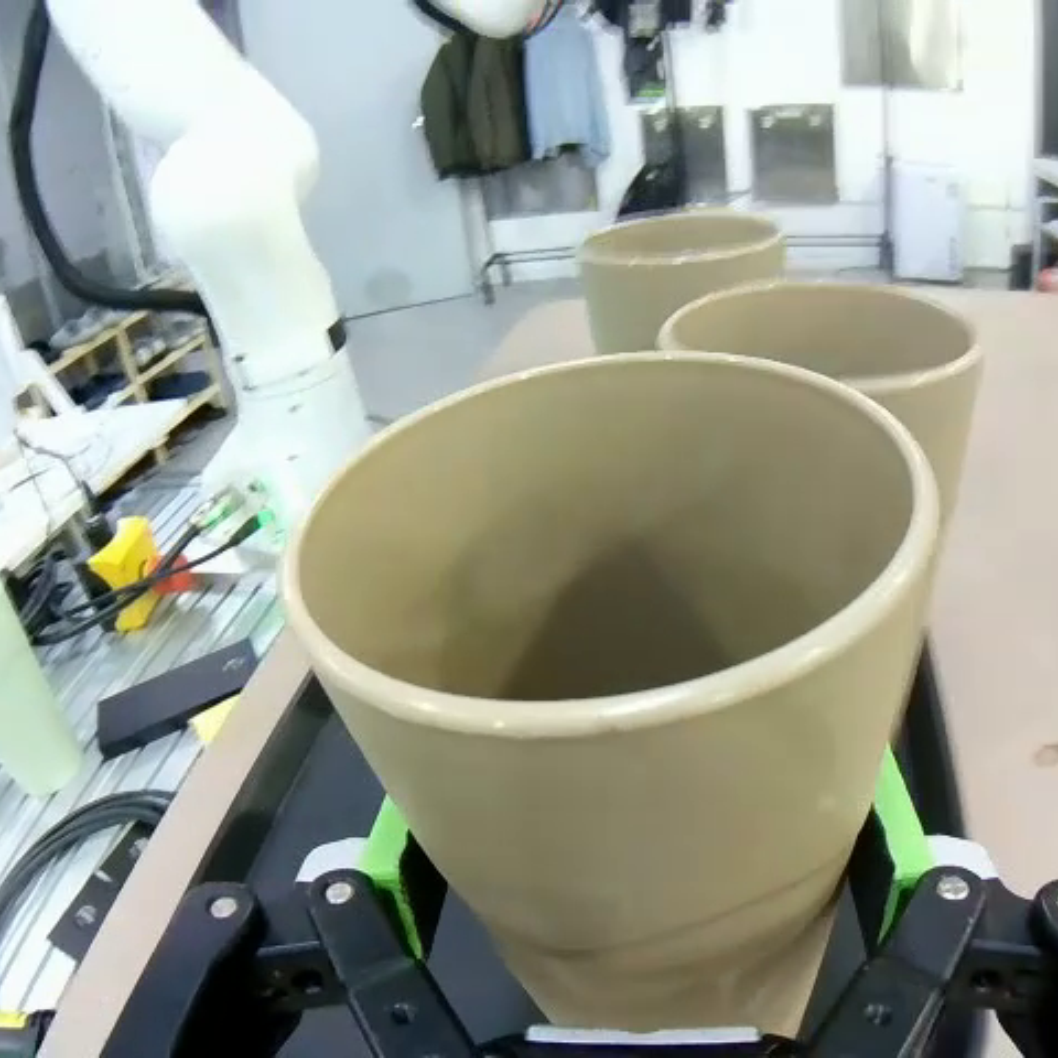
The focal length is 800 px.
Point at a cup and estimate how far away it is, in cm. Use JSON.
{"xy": [651, 265], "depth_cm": 27.4}
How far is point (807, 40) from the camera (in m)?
3.164
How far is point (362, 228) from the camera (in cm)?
378.9
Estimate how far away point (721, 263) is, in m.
0.274
